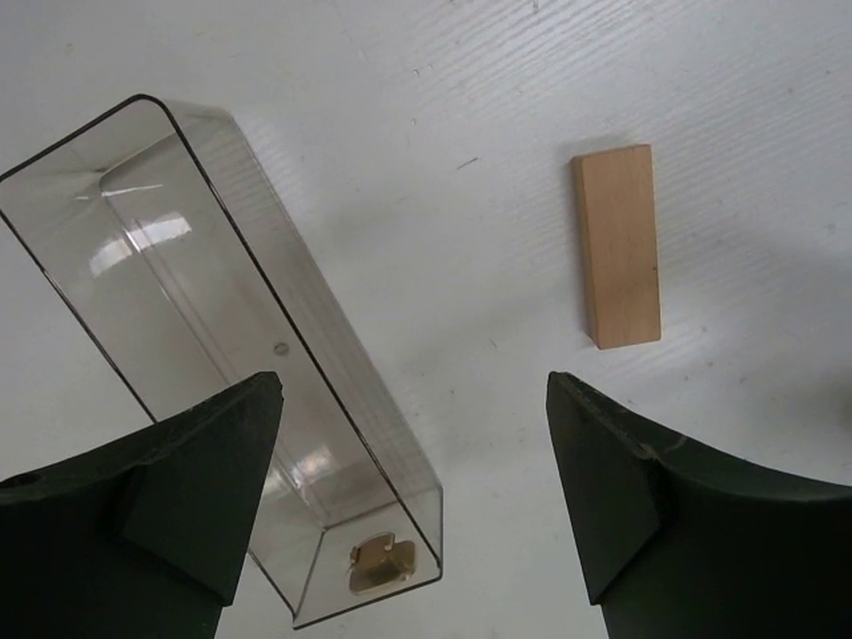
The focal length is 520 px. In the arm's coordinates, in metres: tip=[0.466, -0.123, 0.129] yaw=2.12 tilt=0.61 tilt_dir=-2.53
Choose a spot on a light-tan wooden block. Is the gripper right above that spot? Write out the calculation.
Light-tan wooden block: at (614, 180)
Spot straight below the gripper: (427, 297)
Gap right in the image ≈ 0.081 m
Gap up in the image ≈ 0.055 m
Image right, in the arm's axes = (cos(yaw), sin(yaw)) = (cos(2.12), sin(2.12)) = (-0.522, 0.853)
Image up, in the arm's axes = (-sin(yaw), cos(yaw)) = (-0.853, -0.522)
Move = gap right × image right + gap up × image up = 0.081 × (-0.522, 0.853) + 0.055 × (-0.853, -0.522) = (-0.089, 0.040) m
Target = tip + move = (0.466, -0.123) + (-0.089, 0.040) = (0.377, -0.083) m
Distance to move = √((-0.089)² + 0.040²) = 0.098 m
Lined up (within 0.02 m)? 0.098 ≥ 0.02, so no
